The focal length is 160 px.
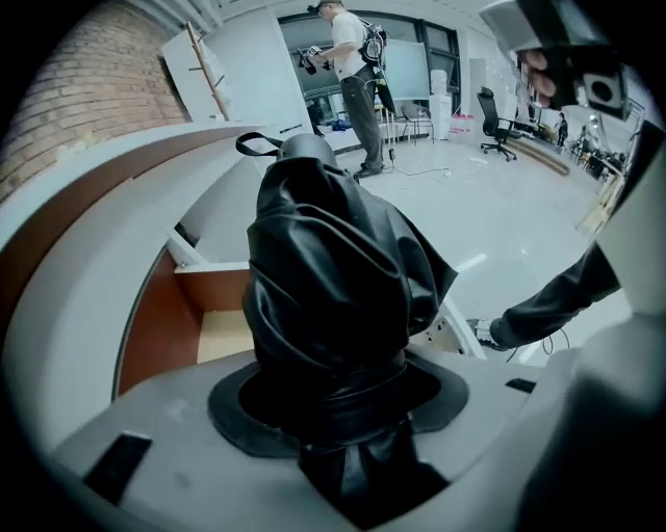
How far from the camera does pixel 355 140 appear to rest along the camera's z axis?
200.1 cm

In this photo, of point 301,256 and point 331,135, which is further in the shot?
point 331,135

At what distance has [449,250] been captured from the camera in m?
0.941

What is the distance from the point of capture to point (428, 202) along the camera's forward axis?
1.203m

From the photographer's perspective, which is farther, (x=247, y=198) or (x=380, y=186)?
(x=380, y=186)

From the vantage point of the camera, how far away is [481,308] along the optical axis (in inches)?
28.06

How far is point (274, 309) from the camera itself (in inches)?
2.64

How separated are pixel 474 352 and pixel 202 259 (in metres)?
0.295

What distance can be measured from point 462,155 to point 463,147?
1.439ft

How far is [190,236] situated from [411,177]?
6.208ft

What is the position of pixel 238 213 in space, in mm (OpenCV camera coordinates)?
(-417, -224, 589)

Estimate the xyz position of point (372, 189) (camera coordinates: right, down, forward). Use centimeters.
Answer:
(34.2, -74.9, 143.1)

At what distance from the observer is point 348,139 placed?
198.7 cm

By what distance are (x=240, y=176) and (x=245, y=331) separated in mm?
562

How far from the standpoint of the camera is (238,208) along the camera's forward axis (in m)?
0.574

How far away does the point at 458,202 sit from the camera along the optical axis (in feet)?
3.704

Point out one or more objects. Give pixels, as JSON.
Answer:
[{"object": "folded black umbrella", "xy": [328, 282]}]
